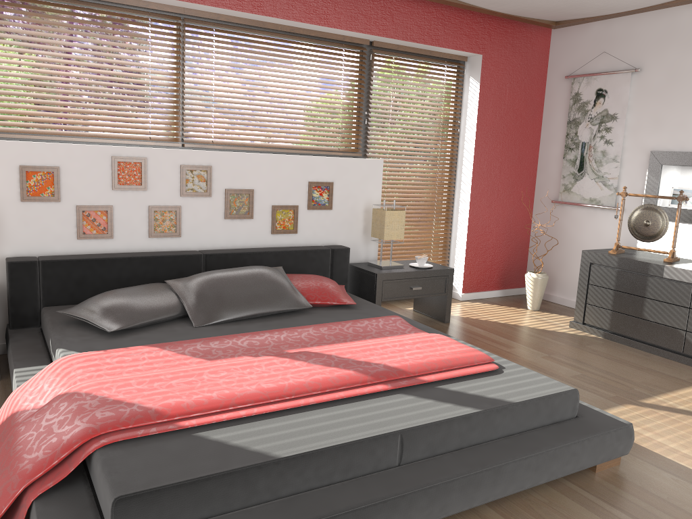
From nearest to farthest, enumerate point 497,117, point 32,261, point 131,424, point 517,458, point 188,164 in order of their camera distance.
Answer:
point 131,424
point 517,458
point 32,261
point 188,164
point 497,117

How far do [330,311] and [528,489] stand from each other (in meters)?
1.57

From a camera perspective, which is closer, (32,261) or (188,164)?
(32,261)

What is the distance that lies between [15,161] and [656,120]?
440 cm

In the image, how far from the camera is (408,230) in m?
5.11

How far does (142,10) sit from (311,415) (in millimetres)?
2942

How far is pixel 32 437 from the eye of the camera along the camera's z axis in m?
1.95

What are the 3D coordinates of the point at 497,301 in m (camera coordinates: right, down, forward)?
(1.36, 0.37, 5.39)

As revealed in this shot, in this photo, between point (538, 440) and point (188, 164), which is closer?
point (538, 440)

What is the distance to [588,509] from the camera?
2167 millimetres

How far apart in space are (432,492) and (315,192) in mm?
2703

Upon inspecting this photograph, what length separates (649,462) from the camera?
2.54 metres

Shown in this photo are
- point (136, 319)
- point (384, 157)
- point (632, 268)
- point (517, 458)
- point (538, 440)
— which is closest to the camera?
point (517, 458)

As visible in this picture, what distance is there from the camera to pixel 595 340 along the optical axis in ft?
14.1

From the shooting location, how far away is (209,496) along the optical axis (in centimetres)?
168

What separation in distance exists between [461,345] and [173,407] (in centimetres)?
140

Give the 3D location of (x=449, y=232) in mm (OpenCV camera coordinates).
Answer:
(922, -245, 5361)

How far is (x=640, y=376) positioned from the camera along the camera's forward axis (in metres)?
3.59

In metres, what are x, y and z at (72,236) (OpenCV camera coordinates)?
(-1.60, -0.13, 3.51)

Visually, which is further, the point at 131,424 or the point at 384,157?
the point at 384,157

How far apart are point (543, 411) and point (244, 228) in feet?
7.77

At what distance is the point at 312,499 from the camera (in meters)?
1.81

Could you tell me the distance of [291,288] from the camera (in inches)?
137
